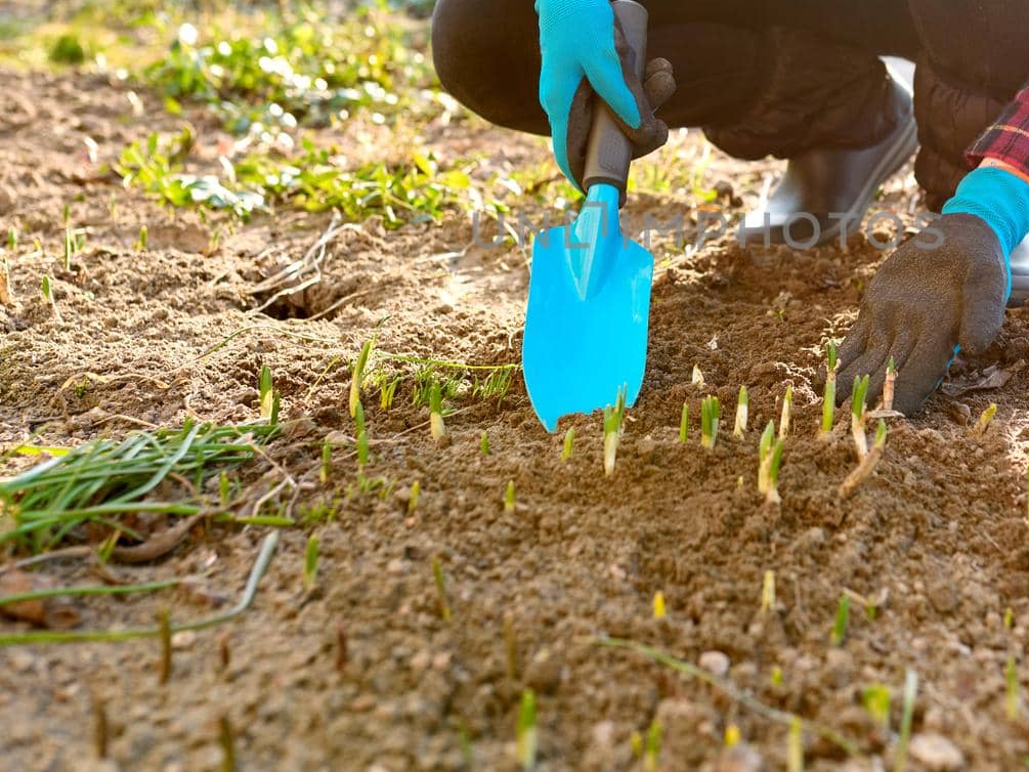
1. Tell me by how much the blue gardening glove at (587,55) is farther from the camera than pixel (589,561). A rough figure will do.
Relative to pixel (589,561), the blue gardening glove at (587,55) is further back by 207mm.
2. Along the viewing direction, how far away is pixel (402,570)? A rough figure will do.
Pixel (402,570) sits 1002mm from the camera.
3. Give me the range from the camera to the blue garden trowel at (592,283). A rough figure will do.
The image puts the blue garden trowel at (592,283) at a depth of 1192mm.
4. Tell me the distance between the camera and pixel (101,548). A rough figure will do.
The camera is separated from pixel (101,548) by 1010mm.
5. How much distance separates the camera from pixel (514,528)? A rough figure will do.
The camera depth at pixel (514,528) is 1046mm.
